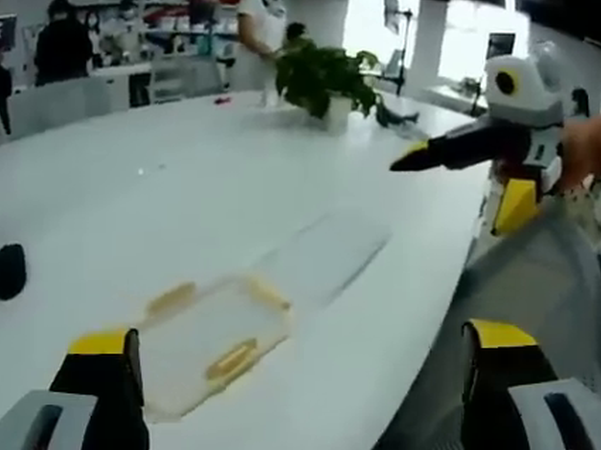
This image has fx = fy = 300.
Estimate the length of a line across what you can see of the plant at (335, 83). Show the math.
Physical size ≈ 31.0 cm
Opposite edges: (278, 71), (374, 91)
Size in pixels = √((374 − 278)² + (91 − 71)²) = 98 px
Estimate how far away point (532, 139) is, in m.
0.211
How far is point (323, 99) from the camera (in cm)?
90.3
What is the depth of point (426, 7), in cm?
460.2
